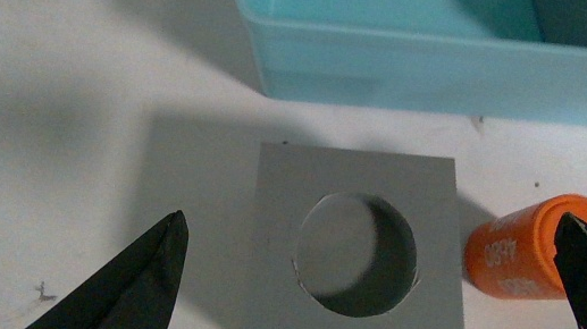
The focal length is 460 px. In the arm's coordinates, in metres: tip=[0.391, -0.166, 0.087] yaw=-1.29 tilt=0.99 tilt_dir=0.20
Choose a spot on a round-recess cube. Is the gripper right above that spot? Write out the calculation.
Round-recess cube: pixel (287, 296)
Spot straight below the gripper: (308, 277)
Error right in the image ≈ -0.009 m
Error up in the image ≈ -0.008 m
Image right, in the arm's axes = (cos(yaw), sin(yaw)) = (cos(-1.29), sin(-1.29)) = (0.277, -0.961)
Image up, in the arm's axes = (-sin(yaw), cos(yaw)) = (0.961, 0.277)
Move = error right * image right + error up * image up = -0.009 * (0.277, -0.961) + (-0.008) * (0.961, 0.277) = (-0.010, 0.006) m
New position = tip + move = (0.391, -0.166) + (-0.010, 0.006) = (0.381, -0.160) m
Distance to move = sqrt((-0.010)^2 + 0.006^2) = 0.012 m
Lined up (within 0.02 m)? 0.012 < 0.02, so yes
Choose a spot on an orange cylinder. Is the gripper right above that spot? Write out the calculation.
Orange cylinder: pixel (521, 254)
Spot straight below the gripper: (308, 277)
Error right in the image ≈ 0.096 m
Error up in the image ≈ 0.013 m
Image right, in the arm's axes = (cos(yaw), sin(yaw)) = (cos(-1.29), sin(-1.29)) = (0.277, -0.961)
Image up, in the arm's axes = (-sin(yaw), cos(yaw)) = (0.961, 0.277)
Move = error right * image right + error up * image up = 0.096 * (0.277, -0.961) + 0.013 * (0.961, 0.277) = (0.039, -0.089) m
New position = tip + move = (0.391, -0.166) + (0.039, -0.089) = (0.430, -0.255) m
Distance to move = sqrt(0.039^2 + (-0.089)^2) = 0.097 m
Lined up (within 0.02 m)? 0.097 >= 0.02, so no
